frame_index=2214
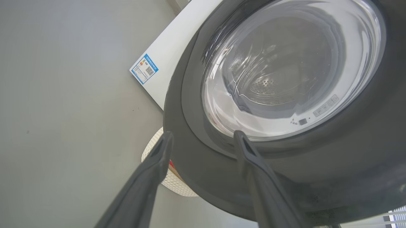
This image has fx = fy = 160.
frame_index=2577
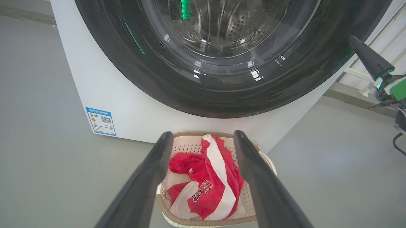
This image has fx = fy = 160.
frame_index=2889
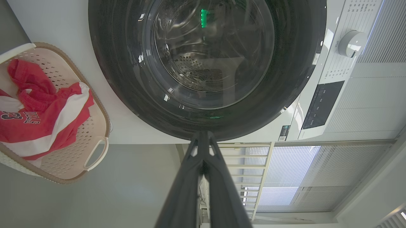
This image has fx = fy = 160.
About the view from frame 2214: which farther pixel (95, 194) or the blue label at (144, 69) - The blue label at (144, 69).
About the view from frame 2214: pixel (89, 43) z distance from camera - 552 mm.
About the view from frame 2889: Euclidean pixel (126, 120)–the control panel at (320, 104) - 613 mm.
